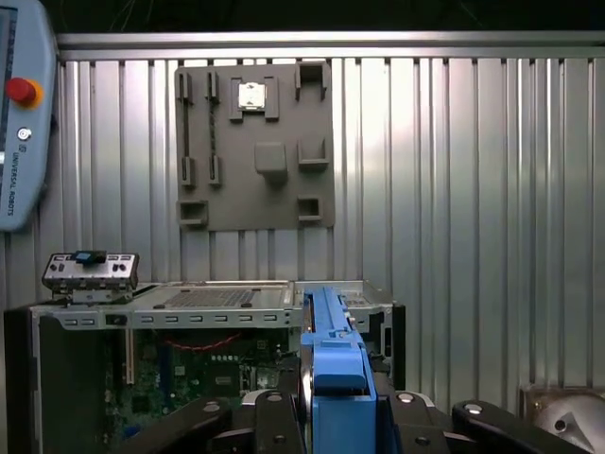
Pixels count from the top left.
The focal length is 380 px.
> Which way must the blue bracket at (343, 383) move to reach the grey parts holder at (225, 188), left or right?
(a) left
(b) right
(a) left
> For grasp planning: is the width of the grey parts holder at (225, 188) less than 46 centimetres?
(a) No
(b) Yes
(b) Yes
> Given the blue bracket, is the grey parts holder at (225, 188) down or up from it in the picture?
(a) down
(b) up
(b) up
